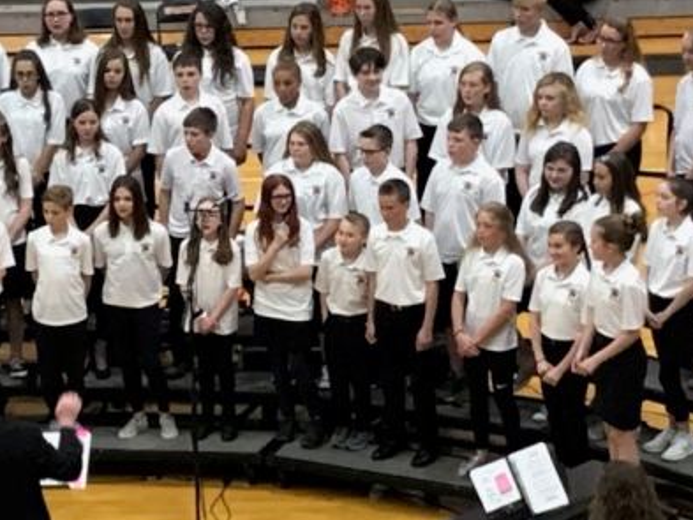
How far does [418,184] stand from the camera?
439 inches

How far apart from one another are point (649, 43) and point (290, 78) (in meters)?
9.49

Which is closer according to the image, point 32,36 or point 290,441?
point 290,441

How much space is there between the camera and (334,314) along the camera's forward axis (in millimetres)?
9518

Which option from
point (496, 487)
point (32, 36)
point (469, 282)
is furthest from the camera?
point (32, 36)

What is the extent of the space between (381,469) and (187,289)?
1.27m

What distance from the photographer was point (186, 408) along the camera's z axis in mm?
10613

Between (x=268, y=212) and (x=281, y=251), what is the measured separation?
211mm

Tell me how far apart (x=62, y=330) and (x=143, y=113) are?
1.49m

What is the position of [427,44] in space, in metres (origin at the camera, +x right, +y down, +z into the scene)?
(0.44, -1.19, 11.06)

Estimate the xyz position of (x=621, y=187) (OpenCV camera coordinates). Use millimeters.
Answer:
(1228, -322, 9033)

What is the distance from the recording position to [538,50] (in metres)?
10.7

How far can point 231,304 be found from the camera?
31.5ft

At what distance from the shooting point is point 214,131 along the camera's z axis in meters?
10.0

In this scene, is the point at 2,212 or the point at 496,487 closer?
the point at 496,487

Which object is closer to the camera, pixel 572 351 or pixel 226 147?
pixel 572 351

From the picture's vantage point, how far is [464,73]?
9.89 m

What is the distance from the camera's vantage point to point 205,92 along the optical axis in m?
10.8

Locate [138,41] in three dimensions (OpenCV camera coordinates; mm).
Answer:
(-1129, -1187, 10769)

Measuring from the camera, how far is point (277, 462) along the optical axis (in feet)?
32.3

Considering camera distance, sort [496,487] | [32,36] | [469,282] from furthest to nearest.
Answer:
[32,36]
[469,282]
[496,487]

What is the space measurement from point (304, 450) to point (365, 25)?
7.97 ft

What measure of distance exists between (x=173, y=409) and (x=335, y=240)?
1.67m
